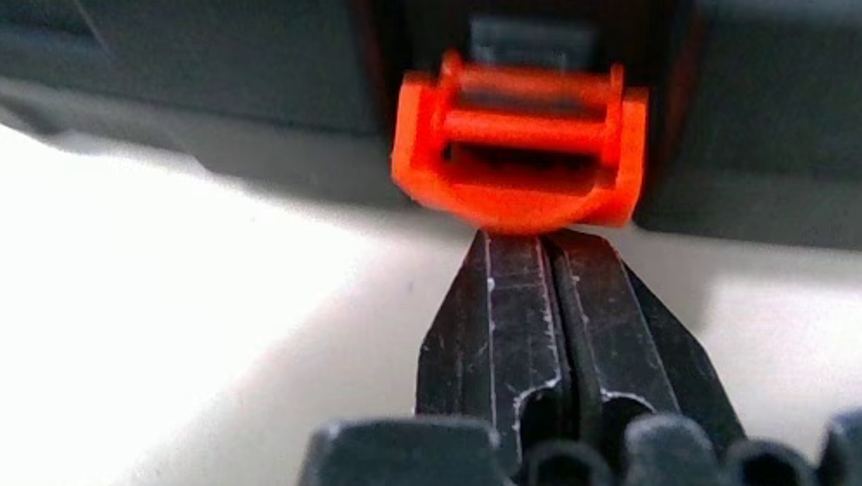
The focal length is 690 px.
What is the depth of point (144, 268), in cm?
12.4
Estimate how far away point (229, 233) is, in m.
0.126
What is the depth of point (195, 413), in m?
0.110
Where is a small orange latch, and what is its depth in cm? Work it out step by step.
Pixel: (514, 148)
Edge pixels: (396, 136), (644, 156)
Span in pixels = √((644 − 396)² + (156 − 136)²) = 249 px
True span ≈ 2.8 cm
Distance = focal length × true span ÷ span in pixels = 690 × 2.8 ÷ 249 = 7.8 cm
